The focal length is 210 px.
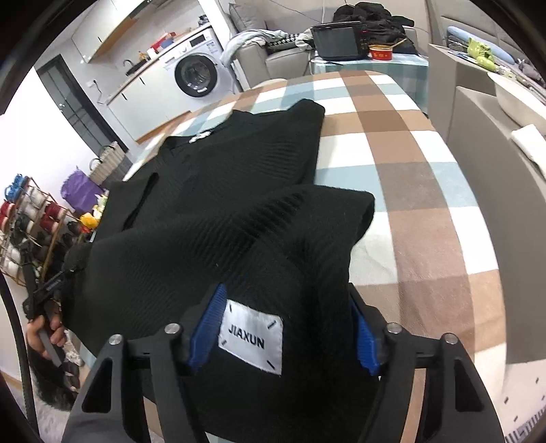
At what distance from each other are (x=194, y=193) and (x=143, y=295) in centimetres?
14.8

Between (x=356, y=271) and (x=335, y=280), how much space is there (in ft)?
0.166

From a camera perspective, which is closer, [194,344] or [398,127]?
[194,344]

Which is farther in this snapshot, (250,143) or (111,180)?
(111,180)

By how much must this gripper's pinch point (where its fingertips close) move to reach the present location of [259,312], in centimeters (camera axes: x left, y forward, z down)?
(1.7, 1.5, 1.9)

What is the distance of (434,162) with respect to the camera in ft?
0.611

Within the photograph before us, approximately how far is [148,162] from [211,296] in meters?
0.457

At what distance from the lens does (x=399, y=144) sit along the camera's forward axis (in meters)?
0.213

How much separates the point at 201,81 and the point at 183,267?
2.394 m

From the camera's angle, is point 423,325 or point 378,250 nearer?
point 423,325

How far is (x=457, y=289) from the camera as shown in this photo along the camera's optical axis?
0.395 ft

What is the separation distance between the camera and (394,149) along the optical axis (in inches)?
8.34

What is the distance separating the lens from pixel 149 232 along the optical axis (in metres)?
0.198

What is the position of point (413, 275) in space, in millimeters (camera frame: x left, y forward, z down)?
(-102, 140, 31)

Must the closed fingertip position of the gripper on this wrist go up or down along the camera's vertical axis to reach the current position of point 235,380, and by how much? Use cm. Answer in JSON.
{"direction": "down", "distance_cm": 7.5}

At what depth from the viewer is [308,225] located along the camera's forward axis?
14.3 centimetres

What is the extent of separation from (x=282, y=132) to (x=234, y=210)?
6.25 inches

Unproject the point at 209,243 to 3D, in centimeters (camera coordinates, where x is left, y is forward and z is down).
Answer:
(6.4, 17.5, 0.7)

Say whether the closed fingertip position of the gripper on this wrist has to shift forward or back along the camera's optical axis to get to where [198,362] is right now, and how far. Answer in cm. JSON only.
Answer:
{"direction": "back", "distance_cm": 6.5}

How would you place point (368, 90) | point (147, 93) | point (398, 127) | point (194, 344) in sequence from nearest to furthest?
point (194, 344)
point (398, 127)
point (368, 90)
point (147, 93)

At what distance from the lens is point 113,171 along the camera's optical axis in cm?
133.9

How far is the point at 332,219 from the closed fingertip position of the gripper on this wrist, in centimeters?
5.8

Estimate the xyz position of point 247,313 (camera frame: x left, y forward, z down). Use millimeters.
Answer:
(26, 149, 59)

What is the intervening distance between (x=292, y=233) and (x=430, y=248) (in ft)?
0.387

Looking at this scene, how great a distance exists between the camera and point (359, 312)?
0.297 ft

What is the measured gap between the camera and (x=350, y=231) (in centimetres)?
12.9

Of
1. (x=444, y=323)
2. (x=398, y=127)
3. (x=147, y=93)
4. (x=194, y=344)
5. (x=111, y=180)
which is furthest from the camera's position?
(x=147, y=93)
